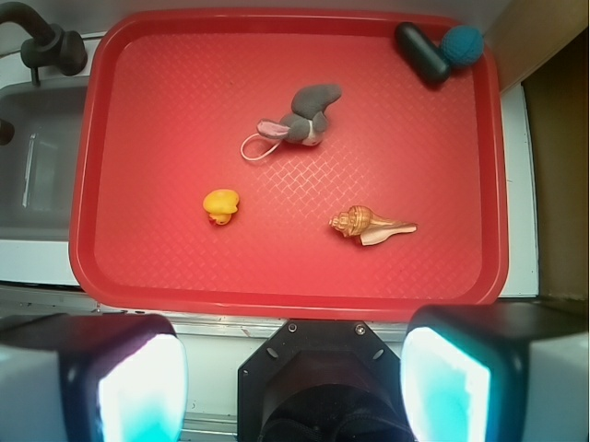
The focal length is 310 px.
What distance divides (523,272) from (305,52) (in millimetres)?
325

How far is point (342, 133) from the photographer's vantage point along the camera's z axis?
30.7cm

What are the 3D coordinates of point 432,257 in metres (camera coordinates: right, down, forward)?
(0.149, 0.031, 0.293)

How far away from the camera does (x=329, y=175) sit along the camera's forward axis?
11.98 inches

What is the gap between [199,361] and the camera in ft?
1.028

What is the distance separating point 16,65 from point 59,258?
0.868 ft

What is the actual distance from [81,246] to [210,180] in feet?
0.492

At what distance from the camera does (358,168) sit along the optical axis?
0.303m

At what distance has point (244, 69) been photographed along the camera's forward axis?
1.045 feet

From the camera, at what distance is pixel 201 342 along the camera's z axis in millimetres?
309

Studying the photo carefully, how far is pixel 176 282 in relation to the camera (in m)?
0.306

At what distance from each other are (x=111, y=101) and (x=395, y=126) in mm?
306

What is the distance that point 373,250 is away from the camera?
296 millimetres

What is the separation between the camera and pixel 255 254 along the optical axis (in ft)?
0.993

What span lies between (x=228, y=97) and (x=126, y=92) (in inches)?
4.52

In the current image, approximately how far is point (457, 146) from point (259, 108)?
0.677 ft

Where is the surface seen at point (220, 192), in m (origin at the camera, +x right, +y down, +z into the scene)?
(-0.057, -0.031, 0.291)

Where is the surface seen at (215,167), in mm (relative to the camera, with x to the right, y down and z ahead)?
(-67, -60, 312)
